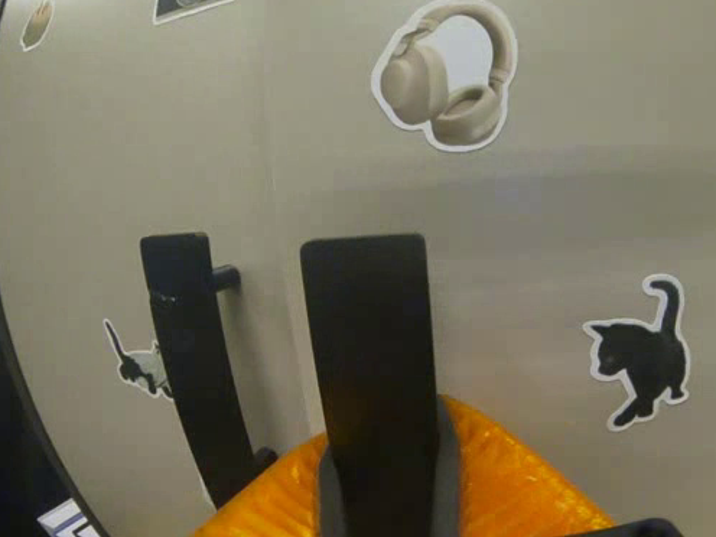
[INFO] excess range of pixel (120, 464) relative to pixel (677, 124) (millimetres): 117
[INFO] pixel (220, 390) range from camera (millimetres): 160
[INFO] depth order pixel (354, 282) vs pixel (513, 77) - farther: pixel (513, 77)
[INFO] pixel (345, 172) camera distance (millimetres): 162
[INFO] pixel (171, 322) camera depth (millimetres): 157
